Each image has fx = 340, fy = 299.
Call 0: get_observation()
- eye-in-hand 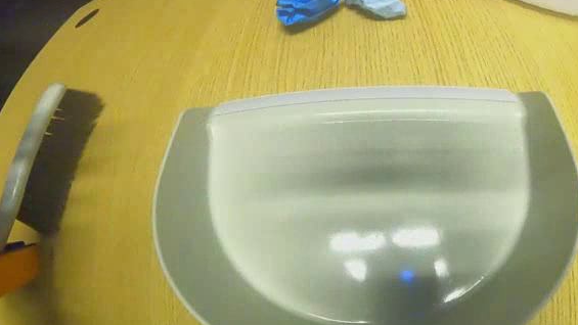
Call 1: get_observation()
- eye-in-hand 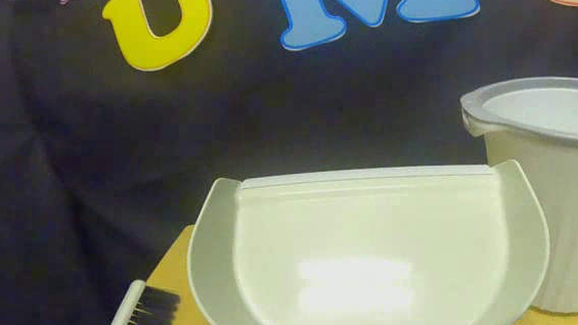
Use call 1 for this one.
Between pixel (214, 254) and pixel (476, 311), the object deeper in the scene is pixel (214, 254).
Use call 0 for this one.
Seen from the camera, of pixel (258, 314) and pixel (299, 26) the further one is pixel (299, 26).
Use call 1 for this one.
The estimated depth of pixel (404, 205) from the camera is 6.4 inches.
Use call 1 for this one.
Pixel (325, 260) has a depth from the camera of 6.3 inches.
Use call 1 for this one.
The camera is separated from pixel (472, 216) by 5.9 inches.
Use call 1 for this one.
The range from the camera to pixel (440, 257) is 5.6 inches.
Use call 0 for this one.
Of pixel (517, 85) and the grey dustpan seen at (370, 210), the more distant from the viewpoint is pixel (517, 85).
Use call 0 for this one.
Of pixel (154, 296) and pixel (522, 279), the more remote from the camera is pixel (154, 296).
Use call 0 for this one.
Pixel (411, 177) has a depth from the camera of 5.8 inches.
